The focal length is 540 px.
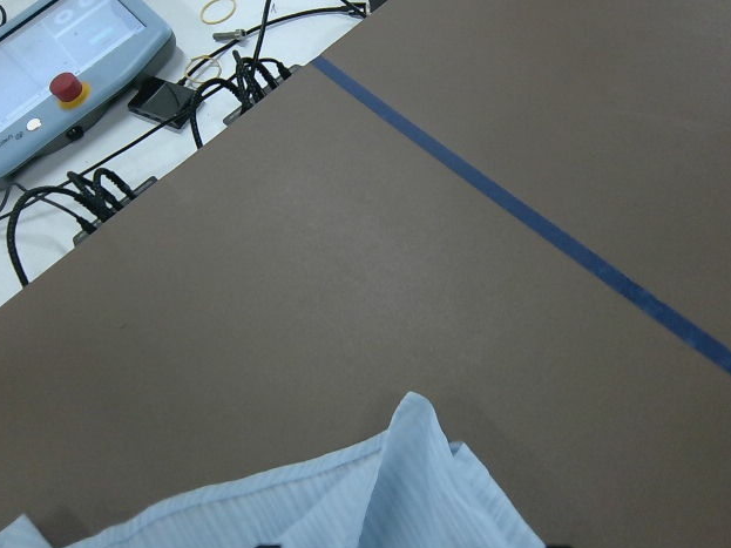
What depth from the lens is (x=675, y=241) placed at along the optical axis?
279 millimetres

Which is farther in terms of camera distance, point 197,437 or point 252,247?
point 252,247

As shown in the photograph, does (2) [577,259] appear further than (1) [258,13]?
No

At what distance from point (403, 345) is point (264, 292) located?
9.0cm

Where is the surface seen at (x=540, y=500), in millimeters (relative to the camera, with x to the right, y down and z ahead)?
(77, 100, 239)

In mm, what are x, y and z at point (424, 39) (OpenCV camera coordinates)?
(42, -168, 388)

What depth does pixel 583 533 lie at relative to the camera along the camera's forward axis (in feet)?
0.75

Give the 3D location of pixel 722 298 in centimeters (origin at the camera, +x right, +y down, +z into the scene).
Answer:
(17.2, 1.2, 26.1)

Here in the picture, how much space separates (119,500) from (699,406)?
284 mm

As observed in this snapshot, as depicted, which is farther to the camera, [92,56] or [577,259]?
[92,56]

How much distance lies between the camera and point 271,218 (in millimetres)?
344

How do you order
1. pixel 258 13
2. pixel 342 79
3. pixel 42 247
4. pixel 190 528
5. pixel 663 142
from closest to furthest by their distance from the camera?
pixel 190 528 → pixel 663 142 → pixel 342 79 → pixel 42 247 → pixel 258 13

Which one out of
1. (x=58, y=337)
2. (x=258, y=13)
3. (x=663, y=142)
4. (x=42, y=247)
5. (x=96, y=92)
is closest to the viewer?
(x=663, y=142)

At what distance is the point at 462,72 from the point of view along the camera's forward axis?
365 mm

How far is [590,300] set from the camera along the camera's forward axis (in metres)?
0.28

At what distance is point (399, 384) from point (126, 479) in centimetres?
15.1

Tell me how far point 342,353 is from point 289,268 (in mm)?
66

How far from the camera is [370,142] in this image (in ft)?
1.16

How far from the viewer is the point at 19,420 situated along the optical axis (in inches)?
12.40

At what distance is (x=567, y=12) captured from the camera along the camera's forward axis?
0.37 meters

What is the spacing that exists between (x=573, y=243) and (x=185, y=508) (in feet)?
0.79

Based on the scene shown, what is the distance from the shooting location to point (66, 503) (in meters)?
0.28

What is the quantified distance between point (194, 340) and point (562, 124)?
0.25 m
